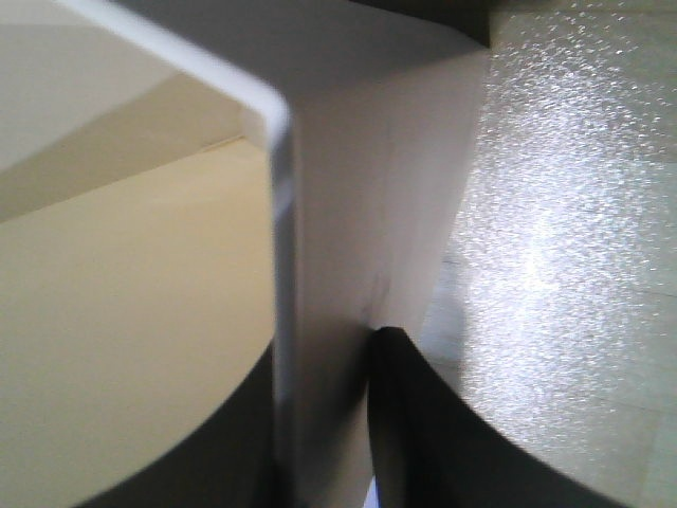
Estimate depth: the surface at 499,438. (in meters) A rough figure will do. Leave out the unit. 0.07
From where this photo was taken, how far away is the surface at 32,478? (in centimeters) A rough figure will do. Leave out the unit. 17
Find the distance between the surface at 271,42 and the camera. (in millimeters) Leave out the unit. 72
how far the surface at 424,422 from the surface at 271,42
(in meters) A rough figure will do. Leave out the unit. 0.06
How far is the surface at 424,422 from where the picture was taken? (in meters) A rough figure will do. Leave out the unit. 0.08
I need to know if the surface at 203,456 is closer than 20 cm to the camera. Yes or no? yes
